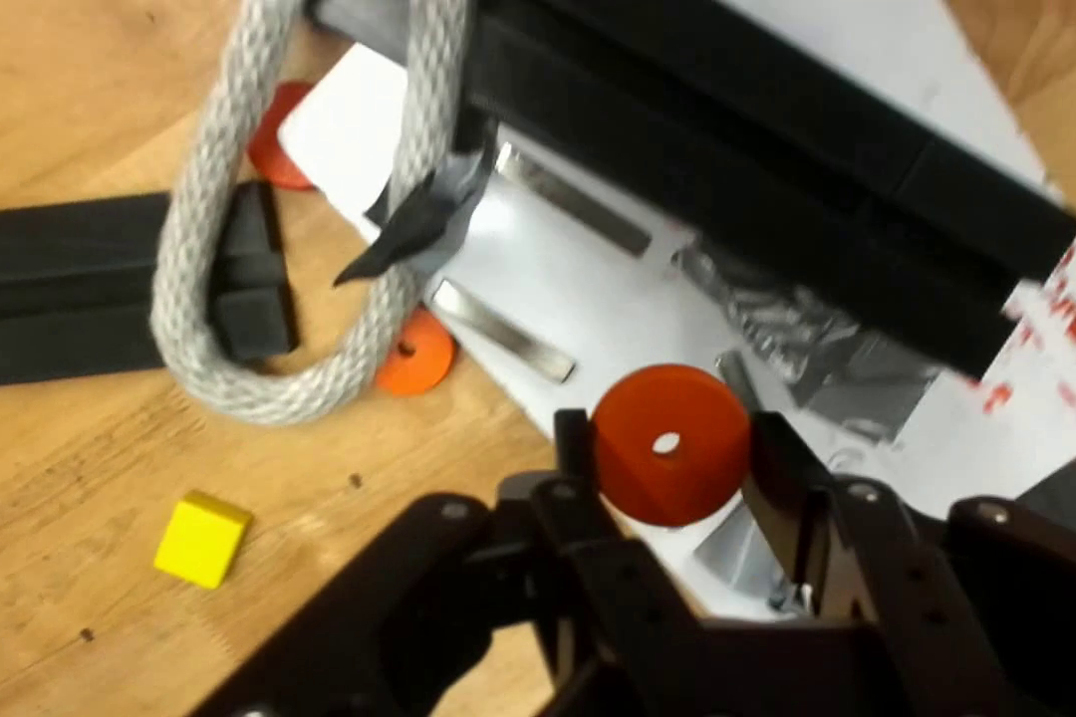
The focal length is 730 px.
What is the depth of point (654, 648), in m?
0.082
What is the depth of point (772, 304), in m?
0.259
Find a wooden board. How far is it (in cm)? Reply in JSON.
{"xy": [55, 86], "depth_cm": 26.1}
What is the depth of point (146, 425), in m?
0.295
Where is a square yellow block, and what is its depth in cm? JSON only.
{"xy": [205, 524], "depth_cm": 29.5}
